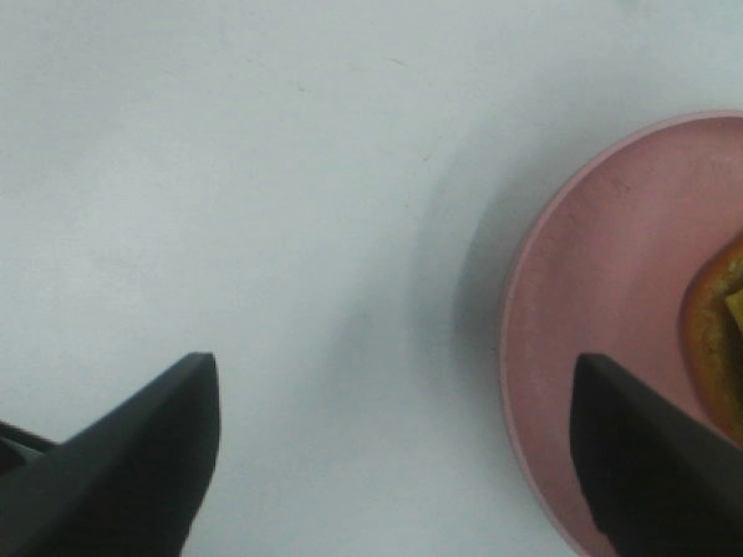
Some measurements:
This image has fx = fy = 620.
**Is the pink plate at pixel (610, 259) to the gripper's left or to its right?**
Right.

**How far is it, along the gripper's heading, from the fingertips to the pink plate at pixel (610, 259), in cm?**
About 15.7 centimetres.

